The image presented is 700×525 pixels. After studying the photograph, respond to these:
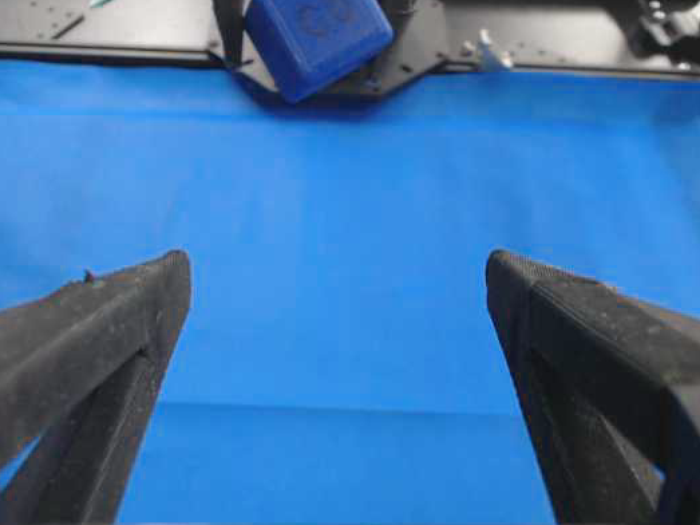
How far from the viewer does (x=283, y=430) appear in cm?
48.5

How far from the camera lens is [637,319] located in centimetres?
11.6

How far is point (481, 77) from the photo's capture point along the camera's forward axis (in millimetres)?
686

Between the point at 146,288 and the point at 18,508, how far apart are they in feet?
0.127

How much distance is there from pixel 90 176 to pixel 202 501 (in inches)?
10.53

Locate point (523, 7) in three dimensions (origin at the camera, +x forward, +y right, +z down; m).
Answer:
(0.800, 0.164, -0.240)

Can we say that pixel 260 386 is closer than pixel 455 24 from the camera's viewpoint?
Yes

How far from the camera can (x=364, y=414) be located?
49.6cm

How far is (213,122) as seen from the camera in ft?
2.148

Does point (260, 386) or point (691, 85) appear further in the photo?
point (691, 85)

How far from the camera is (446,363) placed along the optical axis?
1.716 feet

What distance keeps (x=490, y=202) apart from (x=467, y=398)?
0.552 feet

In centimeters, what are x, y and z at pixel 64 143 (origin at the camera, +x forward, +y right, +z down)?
(63.0, -21.4, -8.9)

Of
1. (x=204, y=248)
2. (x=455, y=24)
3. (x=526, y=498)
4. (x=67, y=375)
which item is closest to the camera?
(x=67, y=375)

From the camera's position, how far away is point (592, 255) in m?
0.591

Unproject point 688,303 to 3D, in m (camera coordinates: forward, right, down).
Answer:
(0.567, 0.223, 0.027)

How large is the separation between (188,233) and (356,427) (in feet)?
0.604

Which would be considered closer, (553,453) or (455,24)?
(553,453)

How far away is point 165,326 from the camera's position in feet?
0.501

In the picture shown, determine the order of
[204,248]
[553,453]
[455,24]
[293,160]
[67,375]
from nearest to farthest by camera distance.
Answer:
[67,375] → [553,453] → [204,248] → [293,160] → [455,24]

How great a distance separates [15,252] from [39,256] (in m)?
0.017

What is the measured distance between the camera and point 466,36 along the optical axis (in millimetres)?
760

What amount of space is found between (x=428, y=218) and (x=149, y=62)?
0.271 meters
